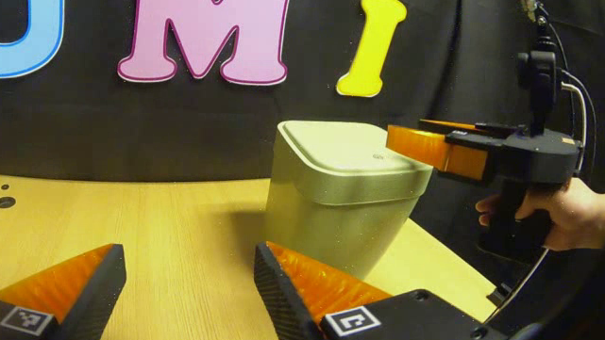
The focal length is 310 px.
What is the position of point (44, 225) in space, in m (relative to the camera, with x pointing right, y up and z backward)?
(-0.495, -0.162, -0.443)

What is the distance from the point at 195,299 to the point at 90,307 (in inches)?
16.05

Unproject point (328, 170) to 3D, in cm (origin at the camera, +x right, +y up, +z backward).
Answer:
(3.2, -0.2, -36.0)

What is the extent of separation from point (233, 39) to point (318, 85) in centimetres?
24.5

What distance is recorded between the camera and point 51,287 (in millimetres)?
81

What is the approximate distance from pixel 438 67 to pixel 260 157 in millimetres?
702

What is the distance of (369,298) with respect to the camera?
112mm

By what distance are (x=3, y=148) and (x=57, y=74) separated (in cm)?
27.7

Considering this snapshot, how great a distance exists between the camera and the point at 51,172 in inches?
21.20

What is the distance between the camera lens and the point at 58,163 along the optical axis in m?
0.53

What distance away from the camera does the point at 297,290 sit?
119mm

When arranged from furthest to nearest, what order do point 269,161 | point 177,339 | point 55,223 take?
point 269,161 → point 55,223 → point 177,339

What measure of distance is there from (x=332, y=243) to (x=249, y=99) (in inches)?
15.51

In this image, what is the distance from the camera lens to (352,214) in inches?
15.68

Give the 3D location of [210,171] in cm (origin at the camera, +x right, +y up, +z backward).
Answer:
(-22.6, -0.7, -72.8)

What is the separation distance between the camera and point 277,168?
0.48 meters

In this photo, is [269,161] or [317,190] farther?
[269,161]

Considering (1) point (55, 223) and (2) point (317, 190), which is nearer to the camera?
(2) point (317, 190)

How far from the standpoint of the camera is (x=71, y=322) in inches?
2.61

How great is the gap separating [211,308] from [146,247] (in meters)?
0.19

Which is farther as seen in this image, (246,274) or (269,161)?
(269,161)

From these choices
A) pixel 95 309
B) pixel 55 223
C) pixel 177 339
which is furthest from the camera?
pixel 55 223

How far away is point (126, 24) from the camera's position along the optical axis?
40.4 centimetres
